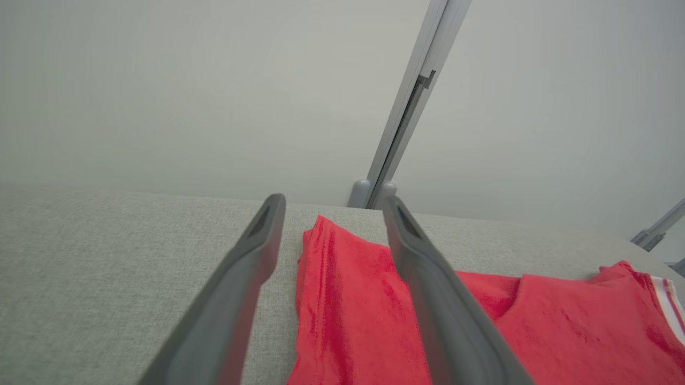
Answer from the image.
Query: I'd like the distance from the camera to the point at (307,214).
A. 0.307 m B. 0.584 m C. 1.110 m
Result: A.
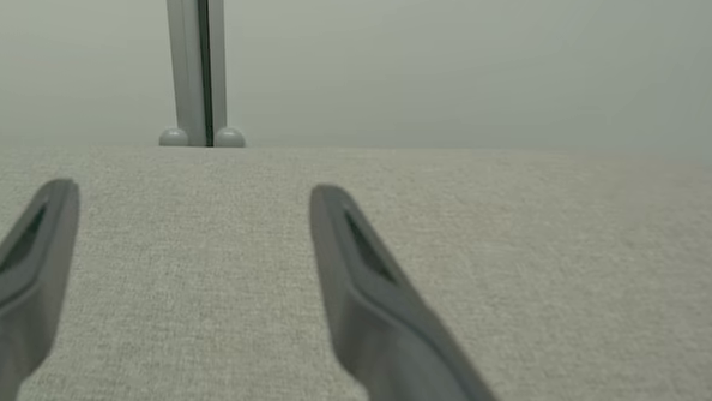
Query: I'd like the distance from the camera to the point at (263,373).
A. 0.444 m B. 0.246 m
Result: B.
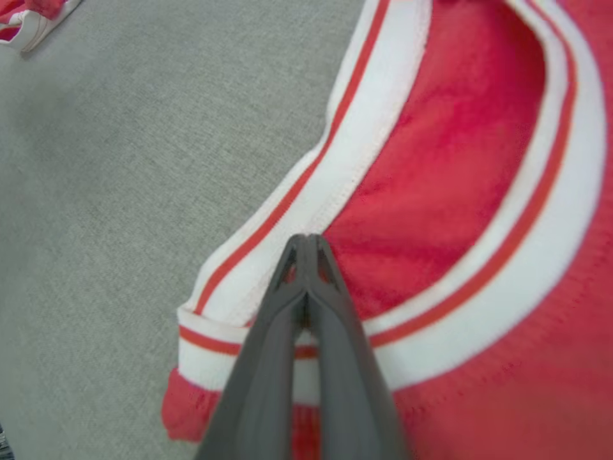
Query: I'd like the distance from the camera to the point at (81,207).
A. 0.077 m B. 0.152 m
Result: B.
